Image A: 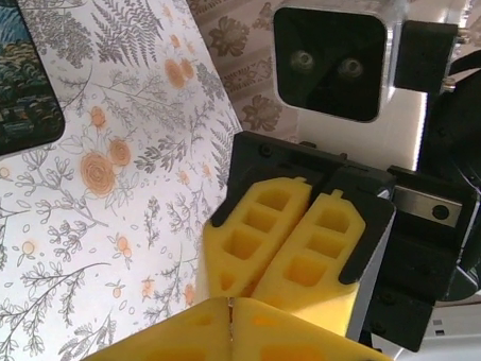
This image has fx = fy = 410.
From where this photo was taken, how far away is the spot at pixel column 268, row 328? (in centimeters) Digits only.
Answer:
7.6
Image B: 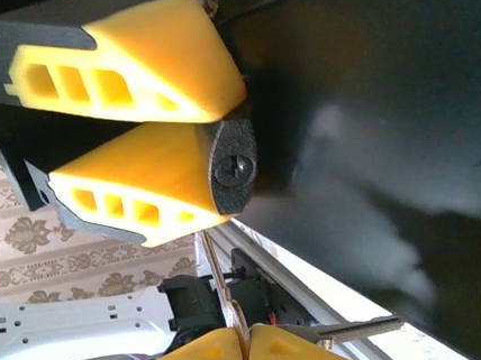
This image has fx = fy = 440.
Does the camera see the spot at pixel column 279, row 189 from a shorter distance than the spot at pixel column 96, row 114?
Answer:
no
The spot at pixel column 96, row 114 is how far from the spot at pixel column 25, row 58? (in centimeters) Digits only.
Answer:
2.4
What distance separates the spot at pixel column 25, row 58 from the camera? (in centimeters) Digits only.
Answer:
11.6
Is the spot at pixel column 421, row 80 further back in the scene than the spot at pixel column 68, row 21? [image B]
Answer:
no
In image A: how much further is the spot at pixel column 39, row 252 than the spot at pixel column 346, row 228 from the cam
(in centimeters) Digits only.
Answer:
15.2
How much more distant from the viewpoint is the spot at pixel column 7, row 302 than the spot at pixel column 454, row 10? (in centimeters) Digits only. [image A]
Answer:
11.9
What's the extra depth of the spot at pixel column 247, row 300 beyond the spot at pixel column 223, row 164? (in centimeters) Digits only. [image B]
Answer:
43.1
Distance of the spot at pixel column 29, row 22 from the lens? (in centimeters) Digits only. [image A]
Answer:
32.9
